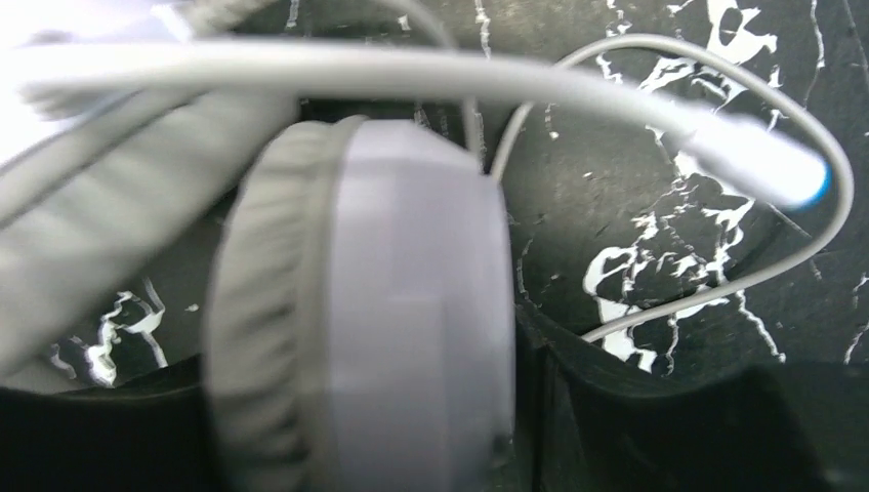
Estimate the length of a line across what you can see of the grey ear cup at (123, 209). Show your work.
Physical span: about 3.2 cm
Endpoints: (62, 136), (158, 250)
Span in pixels = sqrt((158 - 62)^2 + (250 - 136)^2) = 149 px
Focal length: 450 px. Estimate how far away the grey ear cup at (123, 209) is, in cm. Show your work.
Distance = focal length * physical span / span in pixels = 450 * 3.2 / 149 = 9.7 cm
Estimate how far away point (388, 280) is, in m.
0.081
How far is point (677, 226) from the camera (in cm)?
15.6
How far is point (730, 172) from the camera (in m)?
0.147
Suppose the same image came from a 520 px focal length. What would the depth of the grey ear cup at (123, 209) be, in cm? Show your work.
Distance = focal length * physical span / span in pixels = 520 * 3.2 / 149 = 11.2 cm
